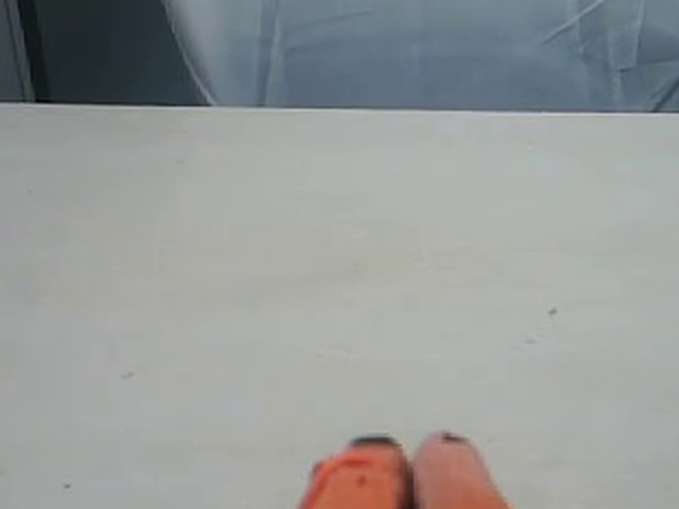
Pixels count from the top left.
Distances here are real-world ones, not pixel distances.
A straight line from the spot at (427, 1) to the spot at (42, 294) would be 36.7 centimetres long.
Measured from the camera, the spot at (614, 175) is 60.1 centimetres away.
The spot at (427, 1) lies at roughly 74.4 centimetres from the camera.
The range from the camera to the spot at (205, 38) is 74.5 centimetres.
